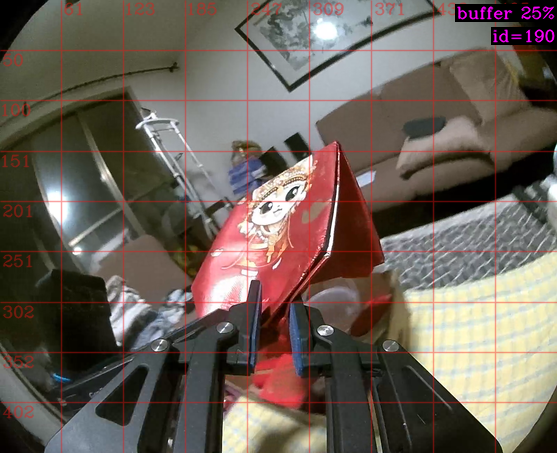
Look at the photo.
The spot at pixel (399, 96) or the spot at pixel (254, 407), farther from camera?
The spot at pixel (399, 96).

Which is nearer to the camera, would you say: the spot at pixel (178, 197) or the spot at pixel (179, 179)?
The spot at pixel (179, 179).

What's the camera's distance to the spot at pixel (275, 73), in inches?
~61.5 inches.

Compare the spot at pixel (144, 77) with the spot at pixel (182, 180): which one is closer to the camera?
The spot at pixel (182, 180).

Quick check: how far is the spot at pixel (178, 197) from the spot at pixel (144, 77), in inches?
~65.4 inches.

